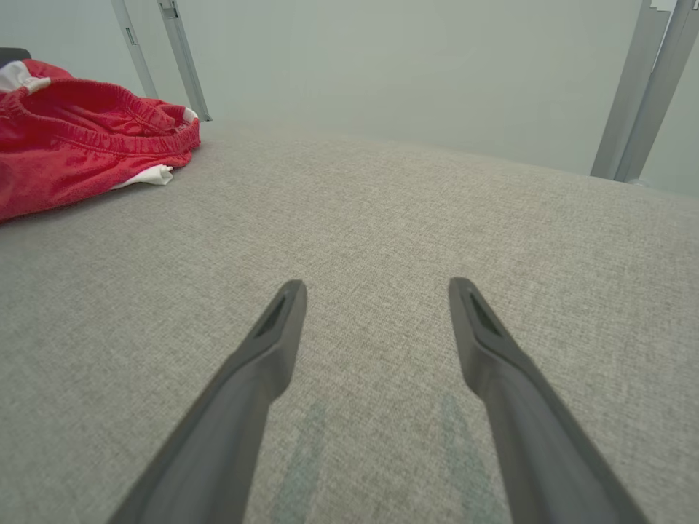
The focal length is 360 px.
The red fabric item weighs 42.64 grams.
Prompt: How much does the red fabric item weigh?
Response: 42.64 grams

Prompt: how far away is the spot at (448, 415) from the camera in this shot
Response: About 126 mm.

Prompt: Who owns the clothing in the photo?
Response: The photo can't show that.

Prompt: How far into the scene is the spot at (416, 335), counting from the camera?
Response: About 155 mm.

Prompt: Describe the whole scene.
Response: Two grey gripper fingers reach over a wide, speckled grey surface that is mostly empty. A crumpled red and white piece of clothing lies at the left edge. Behind the surface are pale panels with grey metal-looking uprights.

Prompt: What distance separates the garment at pixel (43, 152) from the spot at (207, 361)?
Response: About 237 mm.

Prompt: How far off is the garment at pixel (43, 152) from whoever took this picture?
Response: About 269 mm.

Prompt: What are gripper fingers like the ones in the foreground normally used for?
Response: Grasping and holding objects.

